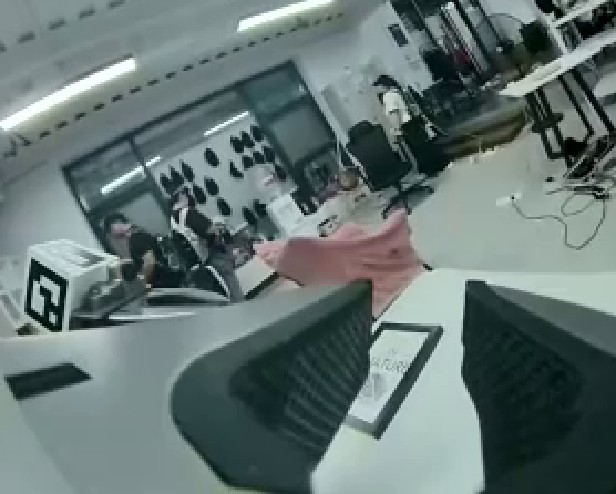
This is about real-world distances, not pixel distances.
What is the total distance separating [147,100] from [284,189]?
7.015 ft

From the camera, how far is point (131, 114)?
406.1cm

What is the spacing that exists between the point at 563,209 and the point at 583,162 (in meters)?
0.436

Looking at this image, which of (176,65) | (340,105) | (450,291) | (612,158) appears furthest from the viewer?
(340,105)

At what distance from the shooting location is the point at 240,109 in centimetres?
452.3

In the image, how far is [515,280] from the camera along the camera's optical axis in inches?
20.28

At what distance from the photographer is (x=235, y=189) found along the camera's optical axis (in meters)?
4.641

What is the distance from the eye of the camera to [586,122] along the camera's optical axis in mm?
1977

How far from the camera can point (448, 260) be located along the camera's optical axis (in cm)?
234.7

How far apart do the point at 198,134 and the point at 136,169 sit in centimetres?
90.2

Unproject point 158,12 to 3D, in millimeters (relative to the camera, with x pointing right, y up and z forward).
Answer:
(-1399, 1780, 2398)

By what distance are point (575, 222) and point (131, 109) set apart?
4791 mm

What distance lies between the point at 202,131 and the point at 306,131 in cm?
144.9

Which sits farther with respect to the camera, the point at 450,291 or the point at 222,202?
the point at 222,202

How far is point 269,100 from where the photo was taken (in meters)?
4.604

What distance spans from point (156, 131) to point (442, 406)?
15.317 feet

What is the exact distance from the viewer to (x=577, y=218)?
1.584 meters

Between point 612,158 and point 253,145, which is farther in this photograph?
point 253,145

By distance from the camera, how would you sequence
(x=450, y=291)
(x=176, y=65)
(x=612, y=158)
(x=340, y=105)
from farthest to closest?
(x=340, y=105)
(x=176, y=65)
(x=612, y=158)
(x=450, y=291)

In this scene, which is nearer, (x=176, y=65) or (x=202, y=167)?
(x=176, y=65)

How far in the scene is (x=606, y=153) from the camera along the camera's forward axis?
4.993 ft

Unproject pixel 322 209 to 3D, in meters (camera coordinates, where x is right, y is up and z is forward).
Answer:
(0.186, 0.502, 4.699)

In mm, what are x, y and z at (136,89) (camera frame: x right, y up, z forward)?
(-2227, 1724, 3889)
